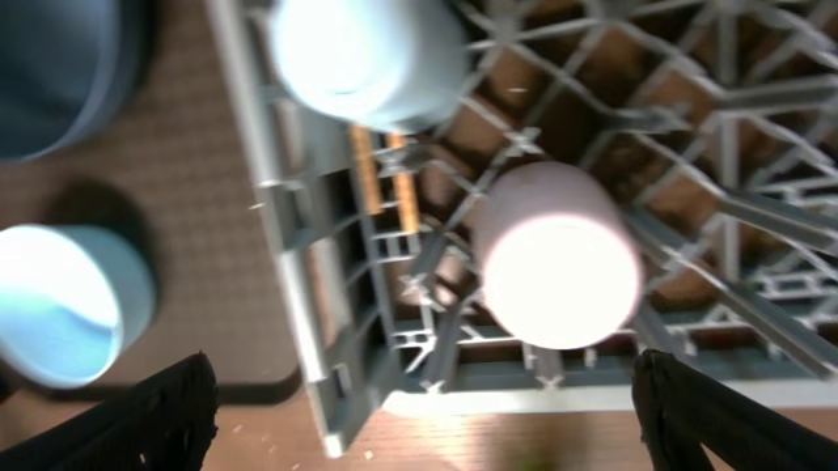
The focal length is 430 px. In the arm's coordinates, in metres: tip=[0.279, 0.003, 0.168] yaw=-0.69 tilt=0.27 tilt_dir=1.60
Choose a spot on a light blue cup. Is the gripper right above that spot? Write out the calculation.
Light blue cup: at (76, 285)
Where the gripper would land: (467, 227)
Error right in the image ≈ -0.318 m
Error up in the image ≈ -0.068 m
Image right, in the arm's axes = (cos(yaw), sin(yaw)) = (cos(-0.69), sin(-0.69)) = (0.771, -0.637)
Image up, in the arm's axes = (-sin(yaw), cos(yaw)) = (0.637, 0.771)
Move = error right * image right + error up * image up = -0.318 * (0.771, -0.637) + (-0.068) * (0.637, 0.771) = (-0.288, 0.150) m
Goal = tip + move = (0.279, 0.003) + (-0.288, 0.150) = (-0.009, 0.153) m
Distance to move = sqrt((-0.288)^2 + 0.150^2) = 0.325 m
Lined up (within 0.02 m)? 0.325 >= 0.02, so no
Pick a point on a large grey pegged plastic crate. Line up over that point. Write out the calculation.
Large grey pegged plastic crate: at (406, 351)
Where the gripper would land: (467, 227)
Error right in the image ≈ -0.038 m
Error up in the image ≈ -0.089 m
Image right, in the arm's axes = (cos(yaw), sin(yaw)) = (cos(-0.69), sin(-0.69)) = (0.771, -0.637)
Image up, in the arm's axes = (-sin(yaw), cos(yaw)) = (0.637, 0.771)
Move = error right * image right + error up * image up = -0.038 * (0.771, -0.637) + (-0.089) * (0.637, 0.771) = (-0.086, -0.044) m
Goal = tip + move = (0.279, 0.003) + (-0.086, -0.044) = (0.193, -0.041) m
Distance to move = sqrt((-0.086)^2 + (-0.044)^2) = 0.097 m
Lined up to begin with (within 0.02 m)? 0.097 >= 0.02, so no
